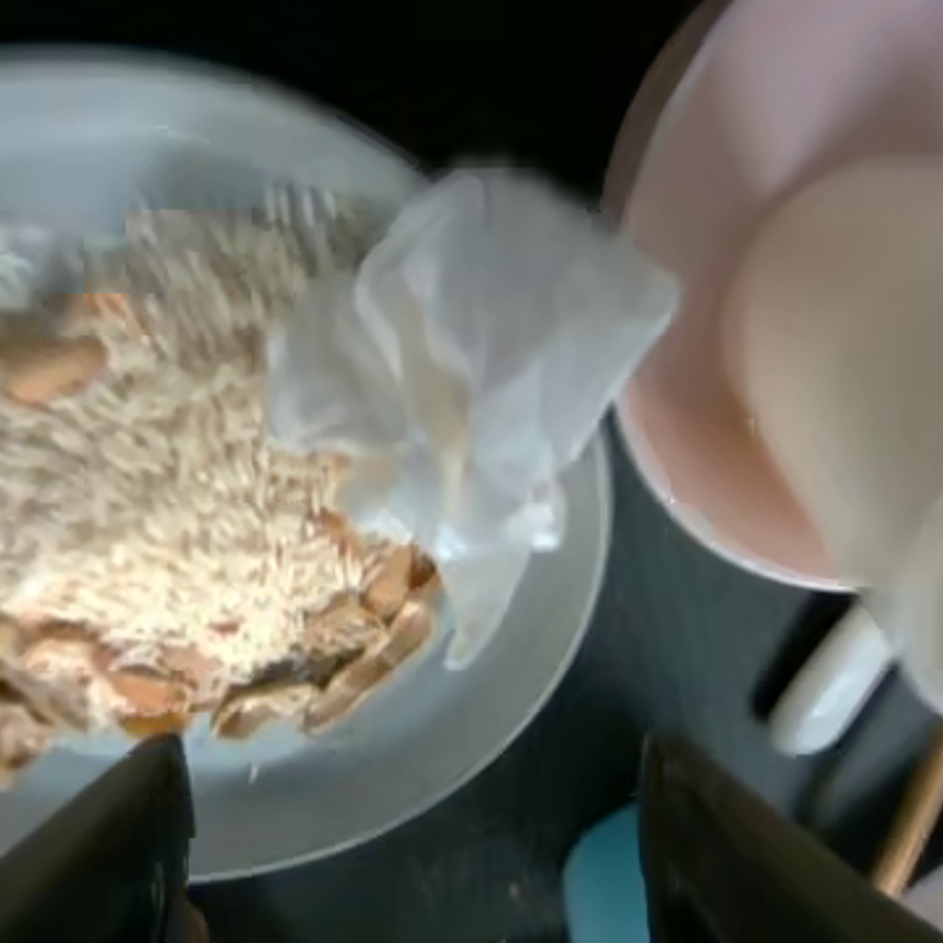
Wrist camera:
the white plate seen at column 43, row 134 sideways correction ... left 61 mm
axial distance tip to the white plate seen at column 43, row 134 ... 78 mm
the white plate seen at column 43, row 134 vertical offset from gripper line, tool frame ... up 61 mm
